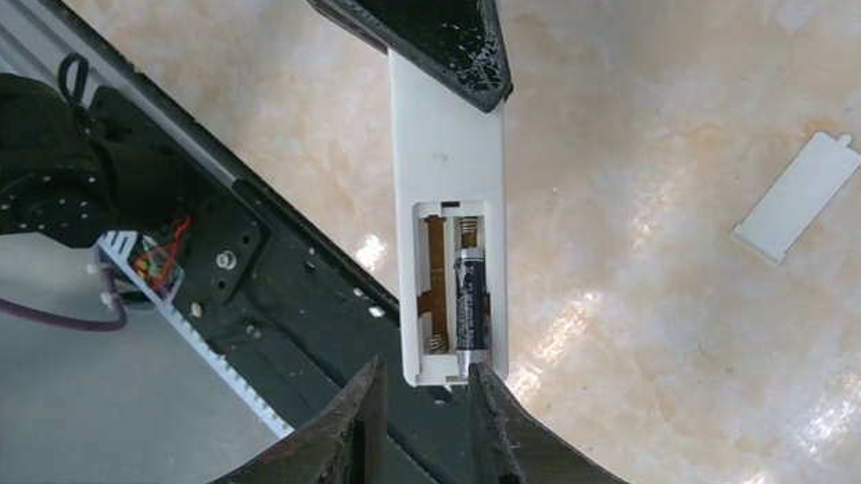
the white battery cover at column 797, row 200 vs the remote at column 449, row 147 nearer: the remote
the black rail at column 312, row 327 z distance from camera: 41 centimeters
